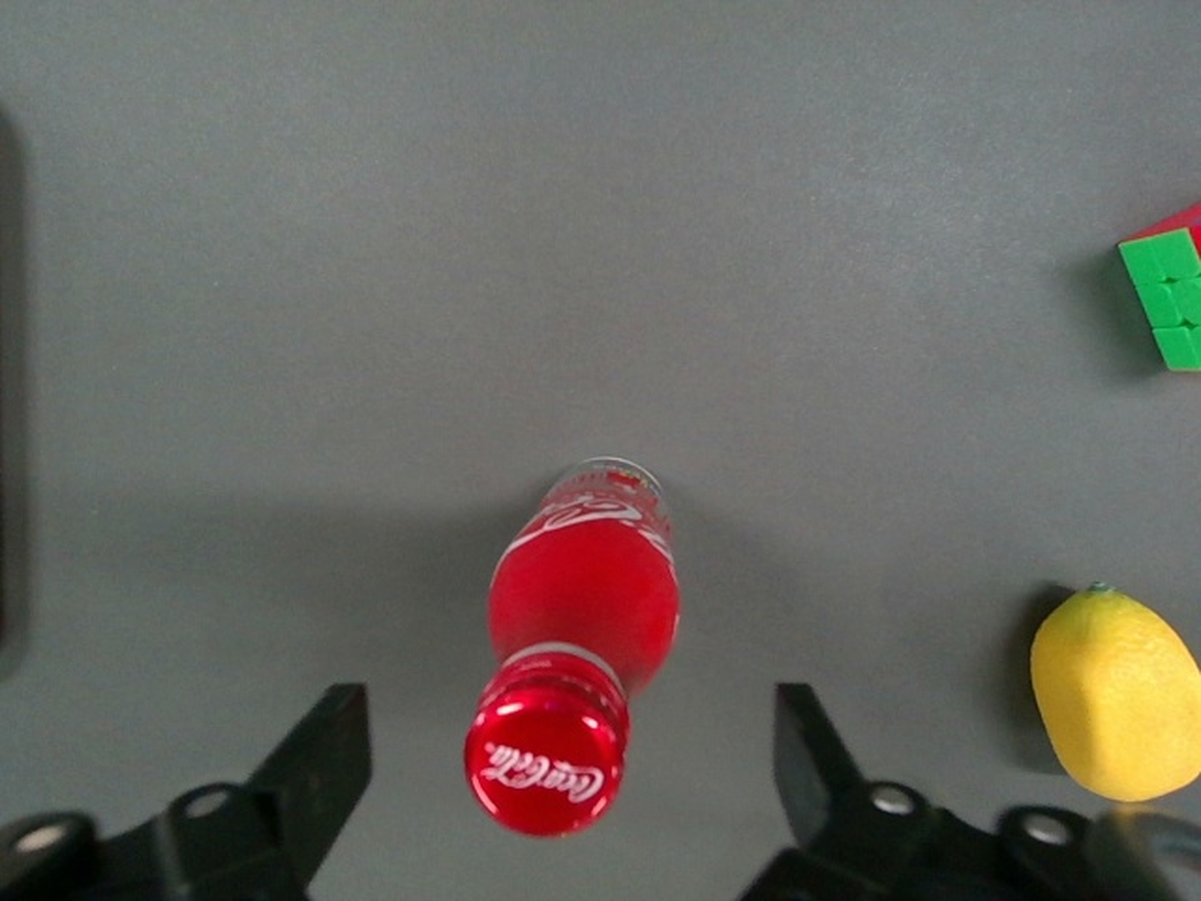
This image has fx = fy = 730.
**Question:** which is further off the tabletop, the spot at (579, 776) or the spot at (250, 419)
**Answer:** The spot at (579, 776)

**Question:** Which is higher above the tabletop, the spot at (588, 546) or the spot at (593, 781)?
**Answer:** The spot at (593, 781)

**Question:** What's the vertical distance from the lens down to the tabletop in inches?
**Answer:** 11.8 inches

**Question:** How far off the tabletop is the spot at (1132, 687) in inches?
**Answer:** 1.7 inches

